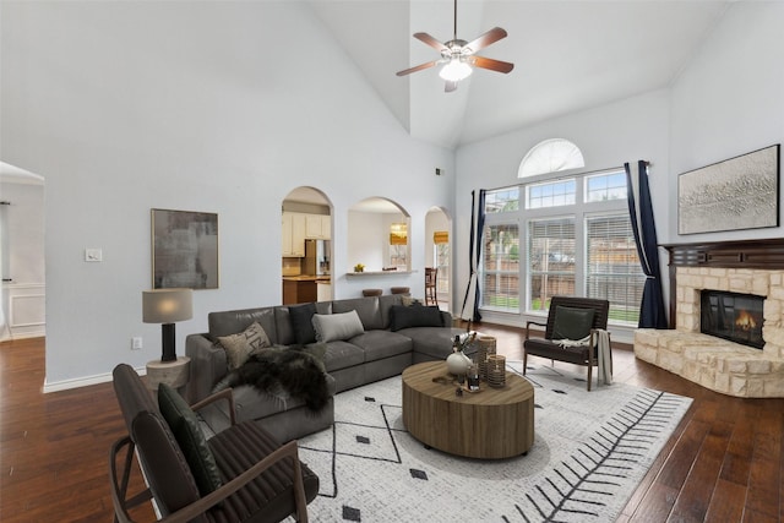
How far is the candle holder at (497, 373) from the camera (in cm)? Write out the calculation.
Opposite edges: (496, 354), (496, 387)
Actual size ≈ 24.9 cm
Size in the image = 387 − 354 = 33 px
Focal length ≈ 360 px
Distance from the camera = focal length × actual size / size in the image = 360 × 24.9 / 33 = 271.6 cm
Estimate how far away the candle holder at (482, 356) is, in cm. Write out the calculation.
Opposite edges: (487, 335), (484, 380)
Actual size ≈ 36.5 cm
Size in the image = √((487 − 484)² + (380 − 335)²) = 45 px
Distance from the camera = focal length × actual size / size in the image = 360 × 36.5 / 45 = 292.0 cm
